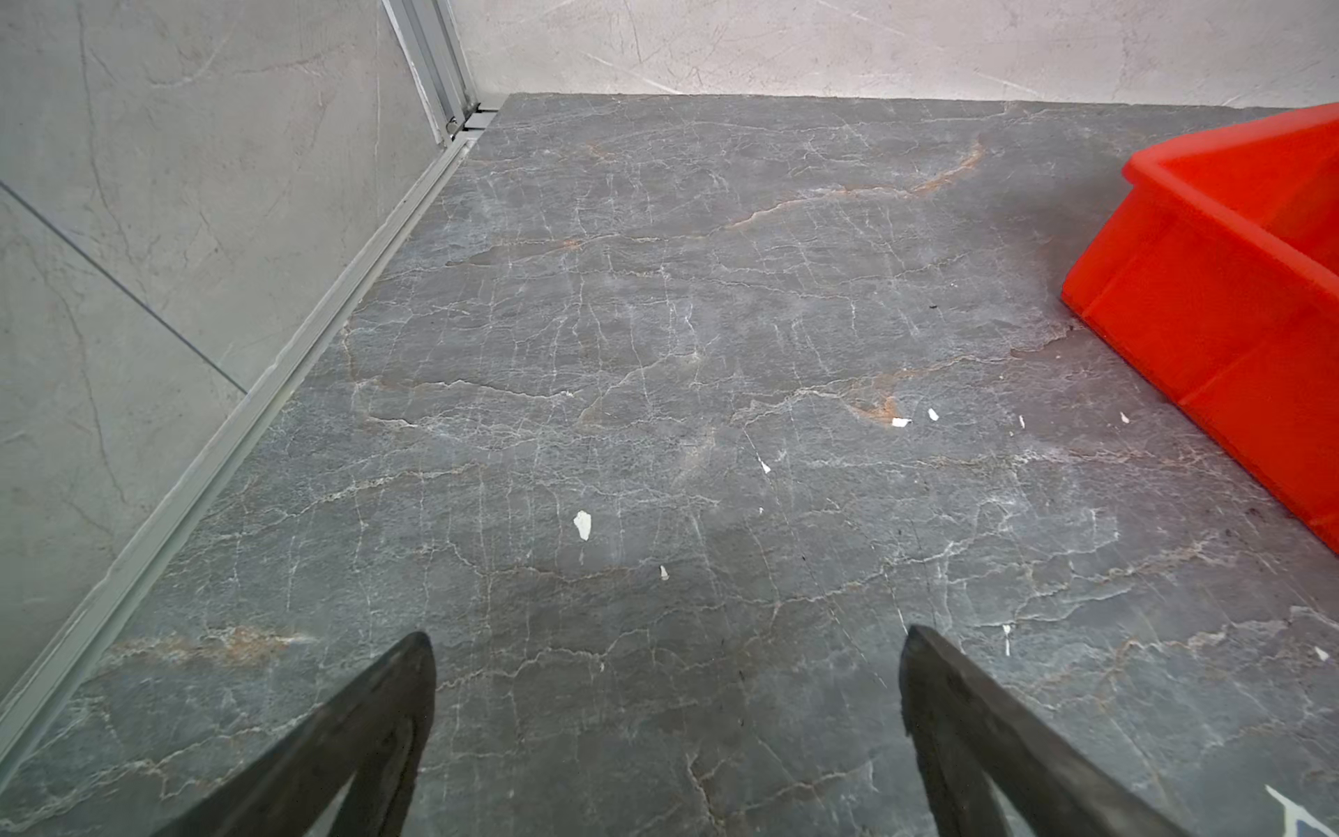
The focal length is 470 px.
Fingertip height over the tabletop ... 5.5 centimeters
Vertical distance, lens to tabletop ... 16.0 centimeters
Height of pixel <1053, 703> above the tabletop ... 0.0 centimeters
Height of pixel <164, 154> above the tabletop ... 6.2 centimeters
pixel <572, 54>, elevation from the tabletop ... 2.5 centimeters
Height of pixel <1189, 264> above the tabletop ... 4.4 centimeters
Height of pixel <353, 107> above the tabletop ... 3.0 centimeters
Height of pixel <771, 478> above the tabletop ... 0.0 centimeters
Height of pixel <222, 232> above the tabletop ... 2.6 centimeters
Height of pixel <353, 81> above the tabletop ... 4.1 centimeters
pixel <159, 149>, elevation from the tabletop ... 6.5 centimeters
